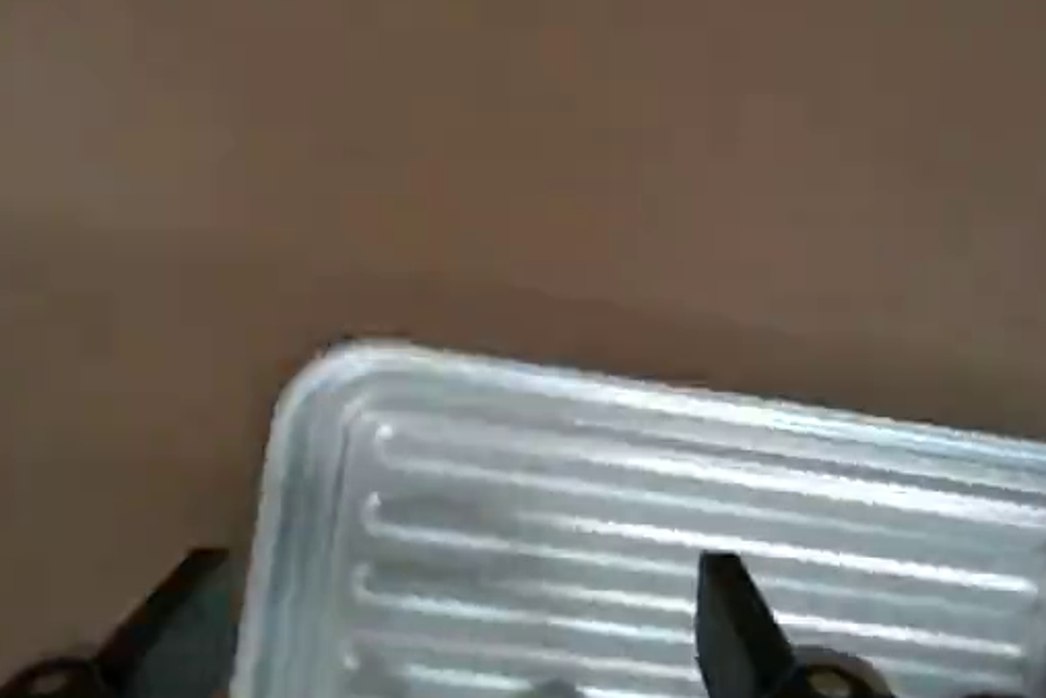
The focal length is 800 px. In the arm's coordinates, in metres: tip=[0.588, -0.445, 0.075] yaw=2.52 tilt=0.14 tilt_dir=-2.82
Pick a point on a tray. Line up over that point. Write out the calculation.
Tray: at (675, 521)
Where the gripper would land: (467, 479)
Error right in the image ≈ 0.061 m
Error up in the image ≈ -0.014 m
Image right, in the arm's axes = (cos(yaw), sin(yaw)) = (cos(2.52), sin(2.52)) = (-0.813, 0.582)
Image up, in the arm's axes = (-sin(yaw), cos(yaw)) = (-0.582, -0.813)
Move = error right * image right + error up * image up = 0.061 * (-0.813, 0.582) + (-0.014) * (-0.582, -0.813) = (-0.041, 0.047) m
New position = tip + move = (0.588, -0.445) + (-0.041, 0.047) = (0.547, -0.398) m
Length of the move = sqrt((-0.041)^2 + 0.047^2) = 0.062 m
Lined up already (within 0.02 m)? 0.062 >= 0.02, so no
